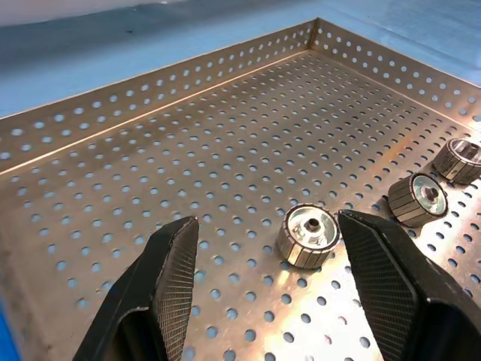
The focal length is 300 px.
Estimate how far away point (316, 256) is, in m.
0.176
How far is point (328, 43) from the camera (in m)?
0.357
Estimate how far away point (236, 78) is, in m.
0.317
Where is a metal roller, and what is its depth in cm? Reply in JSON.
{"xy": [308, 237], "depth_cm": 17.9}
